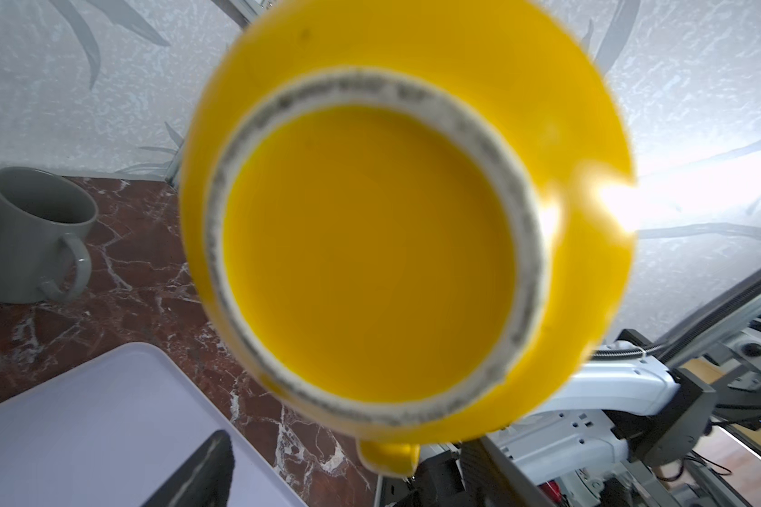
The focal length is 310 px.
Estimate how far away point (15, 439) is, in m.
0.258
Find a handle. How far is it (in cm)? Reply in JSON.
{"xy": [50, 288], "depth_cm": 33.1}
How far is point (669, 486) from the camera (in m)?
0.651
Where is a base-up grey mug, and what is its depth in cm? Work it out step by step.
Position in the image: (37, 264)
Opposite edges: (21, 302), (52, 174)
Span in the image = sqrt((52 - 21)^2 + (302 - 174)^2) = 132 px
True span ≈ 13.3 cm
Distance = focal length * true span / span in the image = 310 * 13.3 / 132 = 31.2 cm
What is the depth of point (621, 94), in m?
0.553
